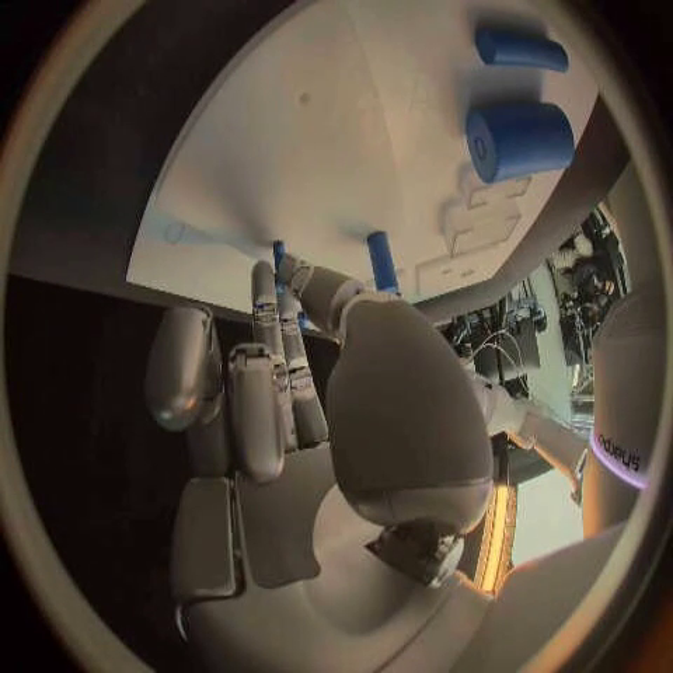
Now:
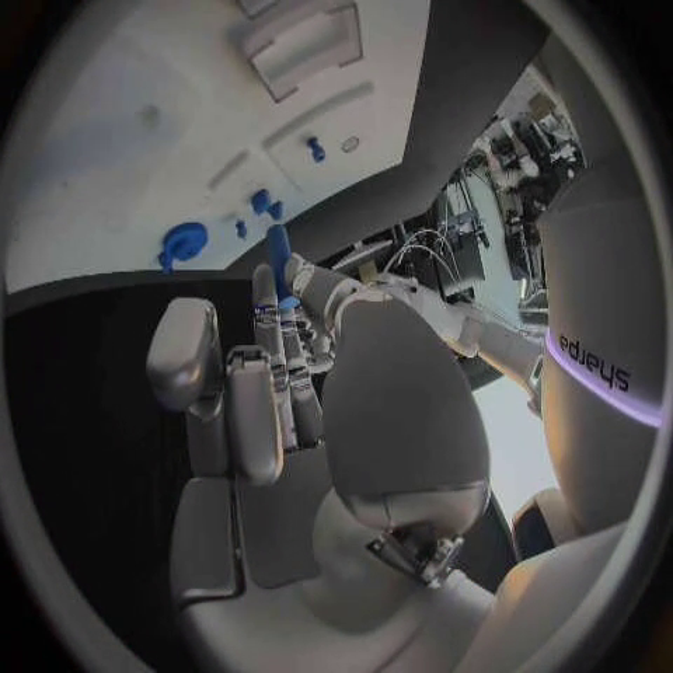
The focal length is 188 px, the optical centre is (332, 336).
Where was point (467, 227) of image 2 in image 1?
[525, 312]
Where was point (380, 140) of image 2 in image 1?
[485, 267]
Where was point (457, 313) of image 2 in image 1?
[520, 408]
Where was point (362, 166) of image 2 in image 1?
[465, 282]
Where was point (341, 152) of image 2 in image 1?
[459, 275]
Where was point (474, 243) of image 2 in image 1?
[531, 328]
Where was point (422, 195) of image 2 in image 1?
[496, 295]
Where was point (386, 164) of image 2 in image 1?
[480, 279]
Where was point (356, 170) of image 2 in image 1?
[460, 284]
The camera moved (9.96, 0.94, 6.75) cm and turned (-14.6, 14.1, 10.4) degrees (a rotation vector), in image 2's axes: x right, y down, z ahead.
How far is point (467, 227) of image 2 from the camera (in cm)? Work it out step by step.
Same point in image 1: (525, 312)
Lens distortion: too large to triangulate
Depth by eye ~ 130.9 cm
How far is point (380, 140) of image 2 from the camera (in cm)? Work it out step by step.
Same point in image 1: (485, 267)
Lens distortion: too large to triangulate
Depth by eye ~ 18.7 cm
